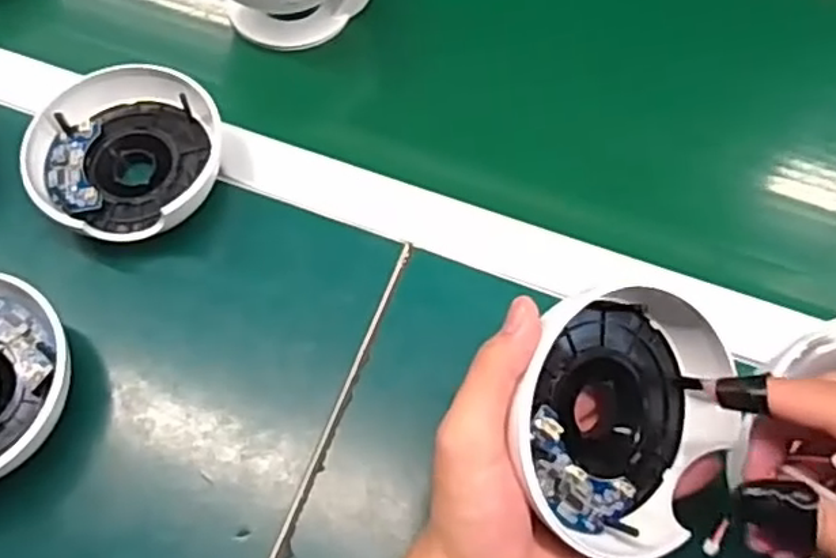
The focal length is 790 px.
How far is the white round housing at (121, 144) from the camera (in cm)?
50.1
